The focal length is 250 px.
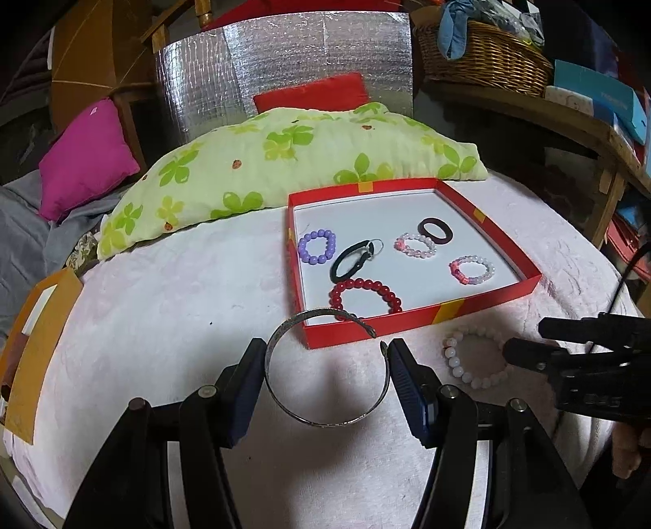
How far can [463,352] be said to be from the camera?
18.7 centimetres

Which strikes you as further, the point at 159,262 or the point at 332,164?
the point at 332,164

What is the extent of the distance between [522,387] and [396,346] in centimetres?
15.8

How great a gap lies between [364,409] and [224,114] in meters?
1.055

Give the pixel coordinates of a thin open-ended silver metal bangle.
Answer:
(326, 421)

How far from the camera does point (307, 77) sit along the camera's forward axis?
721mm

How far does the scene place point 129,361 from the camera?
0.679ft

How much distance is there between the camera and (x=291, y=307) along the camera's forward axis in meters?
0.252

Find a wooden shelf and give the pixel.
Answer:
(549, 112)

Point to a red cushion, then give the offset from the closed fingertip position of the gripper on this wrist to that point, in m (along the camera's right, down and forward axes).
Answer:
(311, 96), offset (-0.048, -0.692, 0.589)

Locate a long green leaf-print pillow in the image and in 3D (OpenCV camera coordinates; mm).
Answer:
(285, 163), at (-71, -205, 404)

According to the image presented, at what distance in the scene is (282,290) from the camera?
0.271 m

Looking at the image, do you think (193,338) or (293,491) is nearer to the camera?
(293,491)

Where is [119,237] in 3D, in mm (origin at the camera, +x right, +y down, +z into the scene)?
(-421, -86, 378)

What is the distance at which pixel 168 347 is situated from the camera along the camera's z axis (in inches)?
8.72

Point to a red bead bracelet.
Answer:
(364,295)

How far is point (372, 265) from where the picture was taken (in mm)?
274

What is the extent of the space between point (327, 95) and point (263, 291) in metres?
0.818

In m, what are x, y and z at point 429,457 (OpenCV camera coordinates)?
(0.073, 0.125, 0.131)

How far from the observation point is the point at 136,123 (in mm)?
582

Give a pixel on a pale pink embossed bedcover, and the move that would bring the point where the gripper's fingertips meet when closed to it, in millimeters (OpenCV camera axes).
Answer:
(171,309), offset (-188, 2, 132)

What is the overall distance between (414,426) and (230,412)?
0.062m

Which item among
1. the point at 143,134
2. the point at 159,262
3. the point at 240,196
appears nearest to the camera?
the point at 159,262
